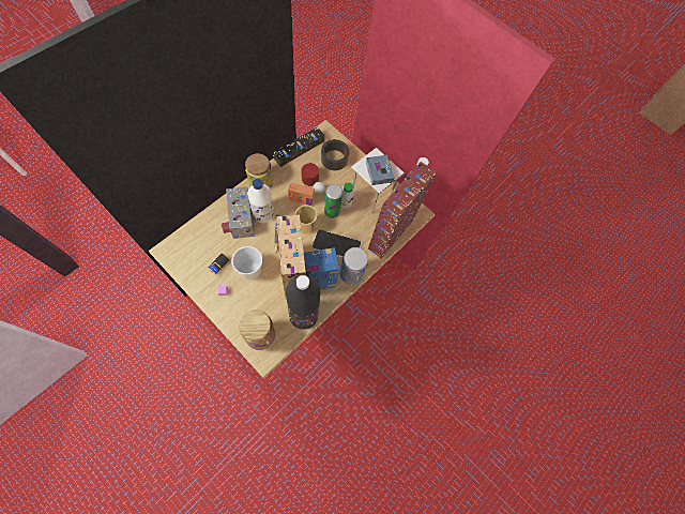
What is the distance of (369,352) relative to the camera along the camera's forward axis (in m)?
2.14

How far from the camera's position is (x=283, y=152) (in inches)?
57.32

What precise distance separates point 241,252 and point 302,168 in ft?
1.19

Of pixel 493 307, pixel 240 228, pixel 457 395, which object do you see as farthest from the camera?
pixel 493 307

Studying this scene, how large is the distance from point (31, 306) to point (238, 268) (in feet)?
4.89

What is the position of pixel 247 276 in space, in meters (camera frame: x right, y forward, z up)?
(-0.282, 1.262, -0.059)

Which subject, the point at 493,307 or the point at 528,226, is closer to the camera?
the point at 493,307

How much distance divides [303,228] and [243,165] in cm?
55.1

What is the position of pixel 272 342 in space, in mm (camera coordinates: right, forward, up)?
(-203, 1226, -247)

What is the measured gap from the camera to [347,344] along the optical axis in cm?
215.0

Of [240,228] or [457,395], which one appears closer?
[240,228]

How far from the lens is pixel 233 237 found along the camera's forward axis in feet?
4.42

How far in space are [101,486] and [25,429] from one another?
43.9 cm

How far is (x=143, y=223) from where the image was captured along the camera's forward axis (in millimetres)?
1508

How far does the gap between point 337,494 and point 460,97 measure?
1701 mm

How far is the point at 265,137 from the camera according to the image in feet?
5.57

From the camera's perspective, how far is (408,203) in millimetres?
1116

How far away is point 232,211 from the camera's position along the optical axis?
131.3 cm

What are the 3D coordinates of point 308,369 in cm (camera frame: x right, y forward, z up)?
(-16.6, 208.7, -55.7)

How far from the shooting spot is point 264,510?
1.85 m

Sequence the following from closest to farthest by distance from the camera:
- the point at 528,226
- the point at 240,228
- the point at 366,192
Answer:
the point at 240,228
the point at 366,192
the point at 528,226

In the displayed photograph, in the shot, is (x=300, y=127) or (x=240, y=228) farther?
(x=300, y=127)

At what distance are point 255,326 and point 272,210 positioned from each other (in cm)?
40.7
